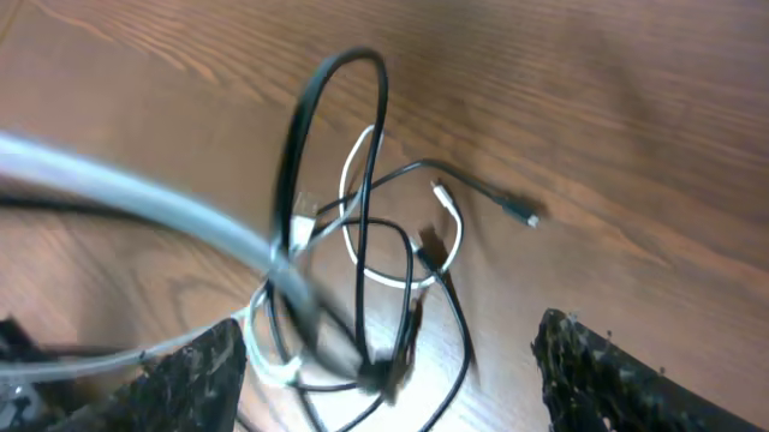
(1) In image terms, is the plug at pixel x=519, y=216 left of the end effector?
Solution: No.
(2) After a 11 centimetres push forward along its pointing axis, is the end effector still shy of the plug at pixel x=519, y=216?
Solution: Yes.
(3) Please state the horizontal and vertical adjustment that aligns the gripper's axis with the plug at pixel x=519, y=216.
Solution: Right by 10.2 centimetres; down by 5.1 centimetres.
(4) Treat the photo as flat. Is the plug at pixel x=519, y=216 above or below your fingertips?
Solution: Above.
